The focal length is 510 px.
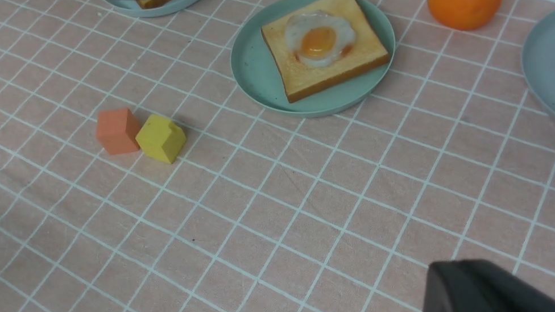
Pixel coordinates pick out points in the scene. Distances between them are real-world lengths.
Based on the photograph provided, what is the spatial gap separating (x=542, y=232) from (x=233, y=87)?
353 millimetres

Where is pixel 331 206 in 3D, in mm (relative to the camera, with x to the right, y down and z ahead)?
(53, 49, 502)

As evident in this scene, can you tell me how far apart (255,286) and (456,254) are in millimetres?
181

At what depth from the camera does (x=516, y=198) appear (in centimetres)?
47.7

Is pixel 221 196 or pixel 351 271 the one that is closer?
pixel 351 271

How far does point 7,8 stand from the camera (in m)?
0.776

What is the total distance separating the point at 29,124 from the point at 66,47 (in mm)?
131

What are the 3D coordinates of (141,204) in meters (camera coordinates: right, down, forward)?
(-0.144, 0.052, 0.539)

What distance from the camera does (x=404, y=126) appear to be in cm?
54.0

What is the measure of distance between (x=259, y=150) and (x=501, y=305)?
1.523 ft

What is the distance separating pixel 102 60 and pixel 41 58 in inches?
3.69

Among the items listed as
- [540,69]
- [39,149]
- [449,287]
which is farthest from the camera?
[39,149]

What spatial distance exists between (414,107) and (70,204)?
384 mm

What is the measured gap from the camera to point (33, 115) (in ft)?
2.101

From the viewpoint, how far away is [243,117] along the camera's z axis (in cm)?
58.2

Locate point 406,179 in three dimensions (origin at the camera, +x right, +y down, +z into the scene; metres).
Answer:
(0.125, 0.023, 0.505)

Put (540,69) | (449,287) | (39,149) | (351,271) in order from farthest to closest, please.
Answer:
(39,149) > (540,69) > (351,271) > (449,287)

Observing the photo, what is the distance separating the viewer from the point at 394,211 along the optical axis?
488 mm

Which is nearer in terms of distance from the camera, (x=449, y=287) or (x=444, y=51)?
(x=449, y=287)

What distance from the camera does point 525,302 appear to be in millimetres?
92

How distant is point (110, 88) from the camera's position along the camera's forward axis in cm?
64.4

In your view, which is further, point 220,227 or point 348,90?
point 348,90

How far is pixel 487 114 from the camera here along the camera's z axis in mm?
531
